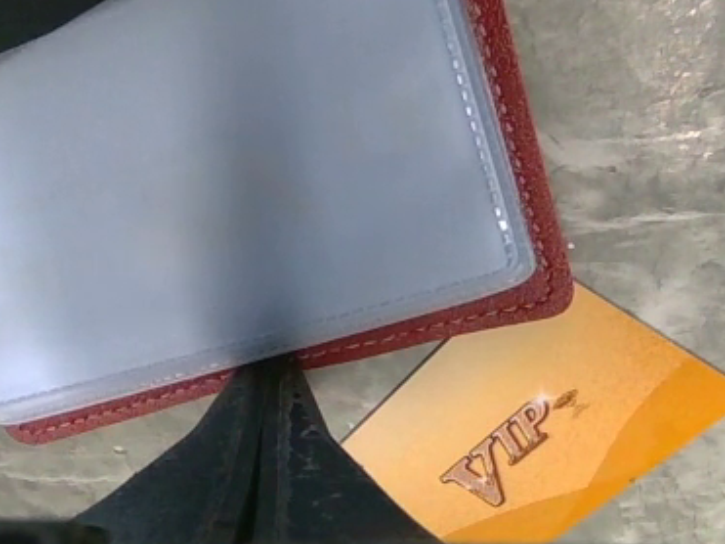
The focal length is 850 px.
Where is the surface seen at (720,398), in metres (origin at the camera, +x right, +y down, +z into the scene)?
(0.065, 0.023, 0.158)

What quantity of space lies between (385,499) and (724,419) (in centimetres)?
9.8

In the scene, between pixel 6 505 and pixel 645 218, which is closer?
pixel 645 218

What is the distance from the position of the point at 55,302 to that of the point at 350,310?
44 mm

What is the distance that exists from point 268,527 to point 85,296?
0.06 meters

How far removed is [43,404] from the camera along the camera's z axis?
0.13m

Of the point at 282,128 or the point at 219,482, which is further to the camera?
the point at 282,128

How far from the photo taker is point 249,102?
10.7cm

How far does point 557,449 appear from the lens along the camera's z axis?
0.16m

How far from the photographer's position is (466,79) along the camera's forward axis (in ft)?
0.35

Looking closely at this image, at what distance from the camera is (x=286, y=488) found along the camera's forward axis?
0.291 feet

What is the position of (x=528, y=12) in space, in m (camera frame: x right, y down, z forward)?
(0.022, -0.035, 0.115)

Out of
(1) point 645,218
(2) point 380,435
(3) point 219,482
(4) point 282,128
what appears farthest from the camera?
(2) point 380,435

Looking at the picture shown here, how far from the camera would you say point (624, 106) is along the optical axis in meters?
0.12

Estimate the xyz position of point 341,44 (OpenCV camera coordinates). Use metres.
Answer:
(-0.003, -0.028, 0.104)

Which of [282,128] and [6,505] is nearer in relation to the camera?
[282,128]

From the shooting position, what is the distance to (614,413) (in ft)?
0.52

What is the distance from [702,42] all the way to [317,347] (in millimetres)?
72

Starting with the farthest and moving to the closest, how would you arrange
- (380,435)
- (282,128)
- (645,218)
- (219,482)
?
(380,435)
(645,218)
(282,128)
(219,482)

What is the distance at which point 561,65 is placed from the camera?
0.391 ft

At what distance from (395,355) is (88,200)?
0.200ft

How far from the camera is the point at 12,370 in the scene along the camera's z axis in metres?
0.13
